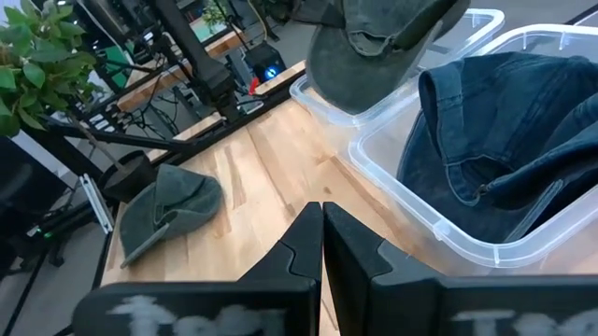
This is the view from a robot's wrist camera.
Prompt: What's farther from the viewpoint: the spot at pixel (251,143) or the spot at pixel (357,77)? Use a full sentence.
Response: In terms of distance to the camera, between the spot at pixel (251,143) and the spot at pixel (357,77) the larger belongs to the spot at pixel (251,143).

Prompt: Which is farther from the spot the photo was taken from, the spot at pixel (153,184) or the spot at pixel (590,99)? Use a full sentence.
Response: In this photo, of the spot at pixel (153,184) and the spot at pixel (590,99), the more distant one is the spot at pixel (153,184).

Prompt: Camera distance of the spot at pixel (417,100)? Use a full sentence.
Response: The z-distance from the camera to the spot at pixel (417,100) is 333 mm.

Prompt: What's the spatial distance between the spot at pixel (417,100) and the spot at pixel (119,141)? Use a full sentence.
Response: The distance of the spot at pixel (417,100) from the spot at pixel (119,141) is about 670 mm.

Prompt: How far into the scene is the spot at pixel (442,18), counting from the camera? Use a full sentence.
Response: The z-distance from the camera to the spot at pixel (442,18) is 314 mm.

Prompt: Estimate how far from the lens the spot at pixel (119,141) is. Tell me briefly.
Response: The depth of the spot at pixel (119,141) is 711 mm.

